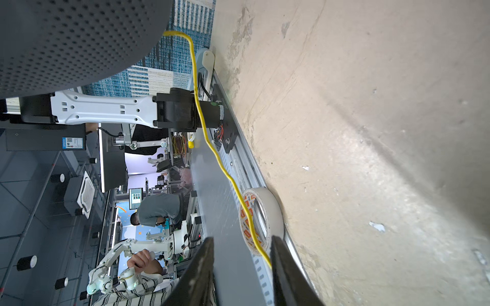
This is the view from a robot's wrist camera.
- how far is the yellow length seen at <252, 228> in front of gripper along the direction its pointing
Give it in cm. Write numbers in words.
- Eleven centimetres
- Is the gripper currently to the right of the yellow length seen at <252, 228>, so that it must move left? True or false?
- False
